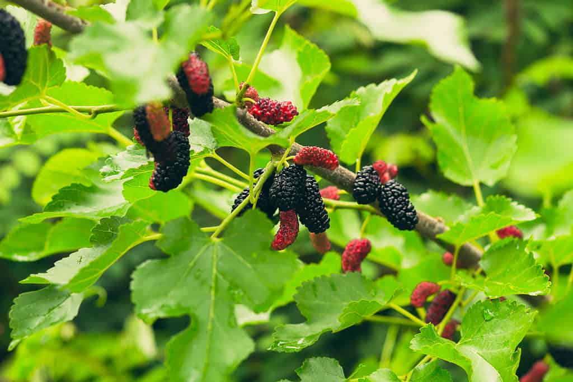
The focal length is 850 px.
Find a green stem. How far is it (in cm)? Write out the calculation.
Position in the image: (406, 314)
Edge pixels: (388, 303), (425, 325)
Apparent size = √((425 − 388)² + (325 − 303)²) = 43 px
Actual size ≈ 2.0 cm
Distance from the camera = focal length × actual size ÷ apparent size = 850 × 2.0 ÷ 43 = 39.5 cm
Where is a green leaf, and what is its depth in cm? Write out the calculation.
Position in the image: (330, 309)
Edge pixels: (269, 348), (395, 288)
Apparent size = √((395 − 269)² + (348 − 288)²) = 140 px
Actual size ≈ 6.2 cm
Distance from the camera = focal length × actual size ÷ apparent size = 850 × 6.2 ÷ 140 = 37.6 cm
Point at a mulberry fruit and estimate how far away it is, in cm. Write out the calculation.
Position in the image: (196, 85)
Edge pixels: (189, 54), (203, 114)
Apparent size = √((203 − 189)² + (114 − 54)²) = 62 px
Actual size ≈ 2.3 cm
Distance from the camera = focal length × actual size ÷ apparent size = 850 × 2.3 ÷ 62 = 31.5 cm
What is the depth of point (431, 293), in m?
0.41
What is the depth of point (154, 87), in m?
0.26
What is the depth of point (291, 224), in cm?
35.4
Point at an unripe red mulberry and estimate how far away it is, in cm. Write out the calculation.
Position in the image: (273, 111)
Edge pixels: (248, 109), (297, 113)
Apparent size = √((297 − 248)² + (113 − 109)²) = 49 px
Actual size ≈ 2.0 cm
Distance from the camera = focal length × actual size ÷ apparent size = 850 × 2.0 ÷ 49 = 34.7 cm
